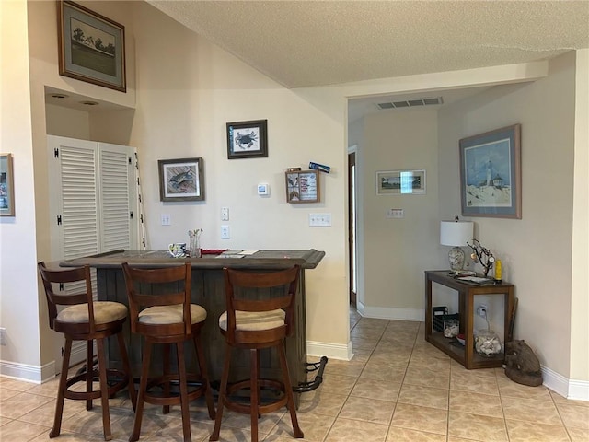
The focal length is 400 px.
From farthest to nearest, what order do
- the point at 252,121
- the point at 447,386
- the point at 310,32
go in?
the point at 252,121
the point at 447,386
the point at 310,32

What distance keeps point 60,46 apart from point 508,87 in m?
3.72

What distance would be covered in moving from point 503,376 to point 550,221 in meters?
1.26

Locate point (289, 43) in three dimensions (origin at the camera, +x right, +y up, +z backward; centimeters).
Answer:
(-3, 112, -251)

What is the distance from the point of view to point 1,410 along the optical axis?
278 centimetres

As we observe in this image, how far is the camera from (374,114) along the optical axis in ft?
15.1

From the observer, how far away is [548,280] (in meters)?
2.95

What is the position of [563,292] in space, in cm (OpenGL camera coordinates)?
(191, -50, -281)

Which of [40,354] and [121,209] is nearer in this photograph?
[40,354]

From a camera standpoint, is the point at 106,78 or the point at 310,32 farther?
the point at 106,78

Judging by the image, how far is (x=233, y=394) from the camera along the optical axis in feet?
9.02

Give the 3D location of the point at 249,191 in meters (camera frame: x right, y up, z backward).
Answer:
(-0.42, 0.28, -3.74)

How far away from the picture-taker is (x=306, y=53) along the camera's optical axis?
269cm

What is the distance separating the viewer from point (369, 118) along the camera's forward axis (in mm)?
4629

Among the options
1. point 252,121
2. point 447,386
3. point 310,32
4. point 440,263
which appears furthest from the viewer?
point 440,263

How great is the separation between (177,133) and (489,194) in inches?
118

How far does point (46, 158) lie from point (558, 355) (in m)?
4.19

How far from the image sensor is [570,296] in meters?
2.77

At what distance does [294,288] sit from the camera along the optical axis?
231 cm

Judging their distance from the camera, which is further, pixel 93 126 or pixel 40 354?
pixel 93 126

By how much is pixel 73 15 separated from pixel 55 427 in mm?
3161

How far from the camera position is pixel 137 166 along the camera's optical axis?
13.5ft

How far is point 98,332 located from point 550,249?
10.3ft
